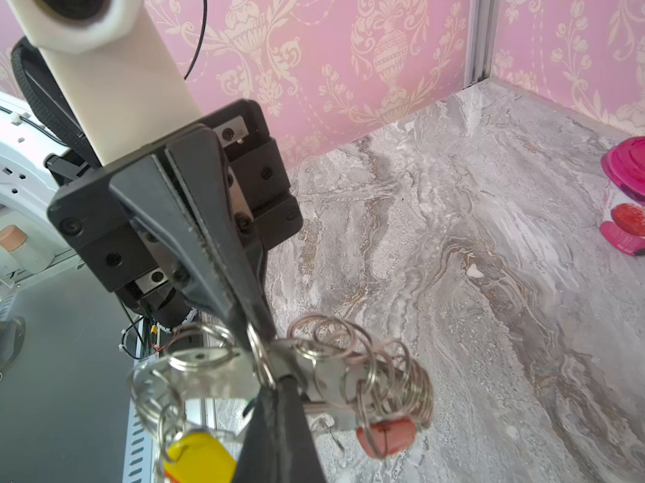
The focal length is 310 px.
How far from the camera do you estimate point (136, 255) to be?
0.444 ft

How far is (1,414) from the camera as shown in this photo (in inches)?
18.27

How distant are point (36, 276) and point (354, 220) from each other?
753 millimetres

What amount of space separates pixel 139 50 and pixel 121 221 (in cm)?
6.4

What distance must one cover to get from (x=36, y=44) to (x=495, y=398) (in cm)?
44.4

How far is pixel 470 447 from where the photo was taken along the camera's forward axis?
350mm

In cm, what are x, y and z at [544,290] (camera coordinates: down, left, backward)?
(5.3, -26.3, -43.1)

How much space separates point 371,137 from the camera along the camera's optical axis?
0.701 meters

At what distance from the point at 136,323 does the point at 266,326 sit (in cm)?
54.8

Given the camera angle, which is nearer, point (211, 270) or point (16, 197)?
point (211, 270)

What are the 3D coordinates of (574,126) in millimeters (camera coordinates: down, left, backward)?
(-185, -418, -590)

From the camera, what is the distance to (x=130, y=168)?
4.40 inches

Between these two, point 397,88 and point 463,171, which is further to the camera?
point 397,88

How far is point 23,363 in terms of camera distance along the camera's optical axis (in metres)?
0.519

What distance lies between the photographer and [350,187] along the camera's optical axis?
0.621 metres

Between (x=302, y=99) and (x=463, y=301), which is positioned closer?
(x=463, y=301)

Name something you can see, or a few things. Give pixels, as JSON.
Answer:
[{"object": "red tag", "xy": [389, 436]}, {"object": "keyring", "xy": [330, 372]}, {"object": "yellow tag", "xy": [199, 466]}]

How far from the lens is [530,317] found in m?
0.415
